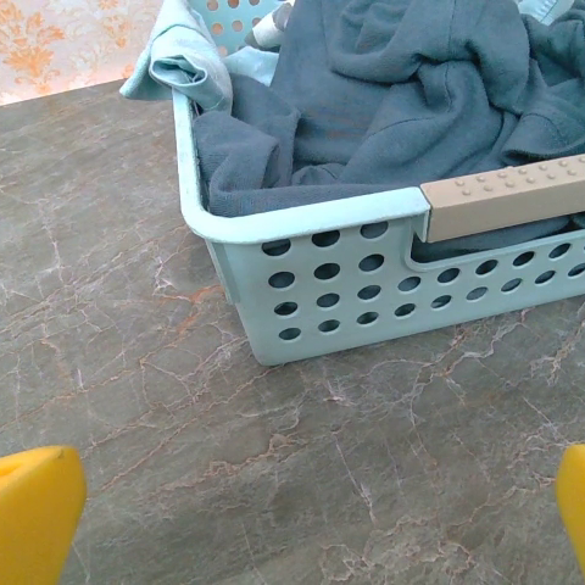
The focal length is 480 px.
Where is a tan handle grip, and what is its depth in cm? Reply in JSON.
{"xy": [551, 189], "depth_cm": 13.0}
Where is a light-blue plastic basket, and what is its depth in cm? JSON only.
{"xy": [326, 282], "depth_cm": 15.4}
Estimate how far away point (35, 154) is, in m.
0.316
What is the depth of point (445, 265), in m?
0.159
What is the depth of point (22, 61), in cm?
36.5
